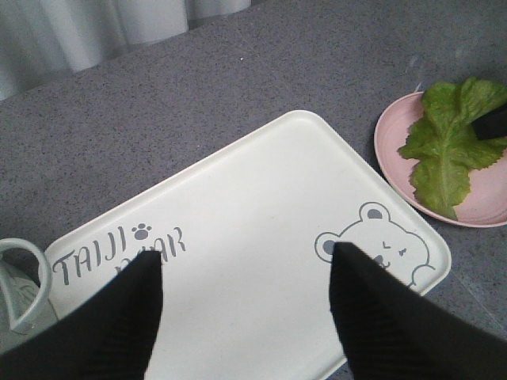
<question>Depth of the tray at pixel <243, 225> from the viewer?</question>
<answer>The tray at pixel <243, 225> sits about 0.438 m away.</answer>
<question>how far till the fingertips are even with the lettuce leaf</question>
<answer>0.346 m in the pointing direction.</answer>
<question>Is the lettuce leaf to your left, gripper-wise?</question>
<answer>no</answer>
